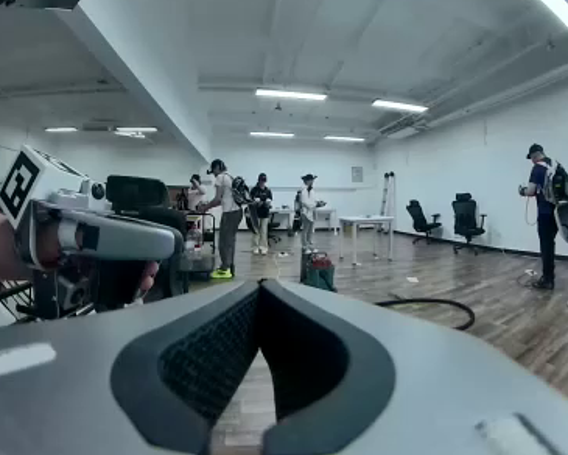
From the point at (x=372, y=14), how far is the vacuum seen at (x=316, y=270) (meters)?
3.58 m
So how far away from us is the vacuum seen at (x=316, y=270) in this picture (meters)?
2.71 m
Identify the one closer to the camera: the point at (x=243, y=119) or the point at (x=291, y=31).
the point at (x=291, y=31)
